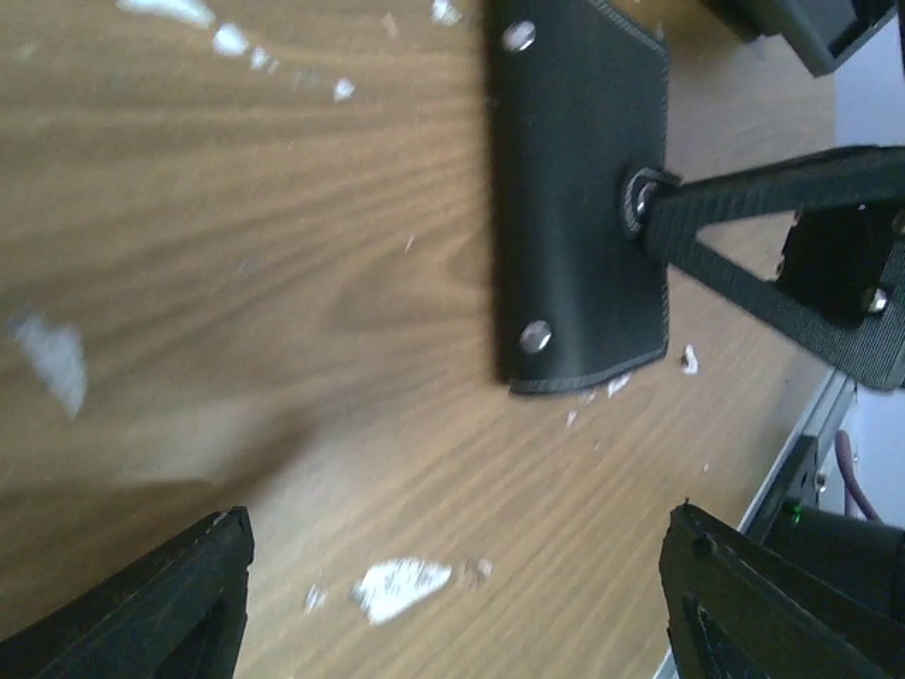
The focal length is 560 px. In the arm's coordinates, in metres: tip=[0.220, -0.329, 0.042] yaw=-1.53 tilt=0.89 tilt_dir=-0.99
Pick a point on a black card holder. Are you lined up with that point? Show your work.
Black card holder: pixel (580, 71)
Spot straight below the gripper: (345, 504)
Offset right in the image ≈ 0.061 m
Offset up in the image ≈ 0.104 m
Image right, in the arm's axes = (cos(yaw), sin(yaw)) = (cos(-1.53), sin(-1.53)) = (0.041, -0.999)
Image up, in the arm's axes = (-sin(yaw), cos(yaw)) = (0.999, 0.041)
Move = offset right × image right + offset up × image up = 0.061 × (0.041, -0.999) + 0.104 × (0.999, 0.041) = (0.106, -0.057) m
Target = tip + move = (0.220, -0.329) + (0.106, -0.057) = (0.326, -0.386) m
Distance to move = √(0.106² + (-0.057)²) = 0.120 m
Lined up (within 0.02 m)? 0.120 ≥ 0.02, so no
